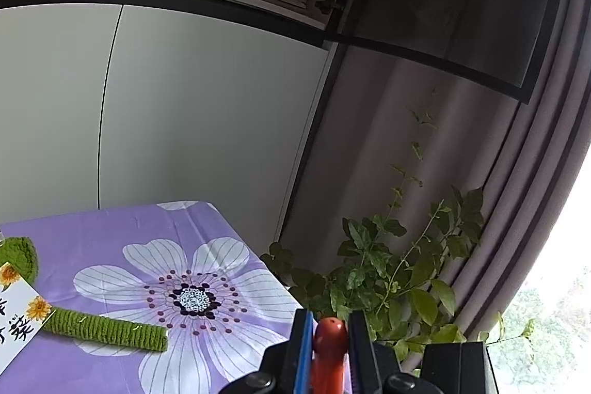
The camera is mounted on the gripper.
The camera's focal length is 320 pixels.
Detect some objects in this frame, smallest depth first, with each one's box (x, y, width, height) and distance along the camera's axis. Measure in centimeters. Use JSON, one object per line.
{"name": "white cabinet", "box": [100, 6, 227, 248], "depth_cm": 61.8}
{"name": "green potted plant", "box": [262, 164, 222, 204], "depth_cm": 69.3}

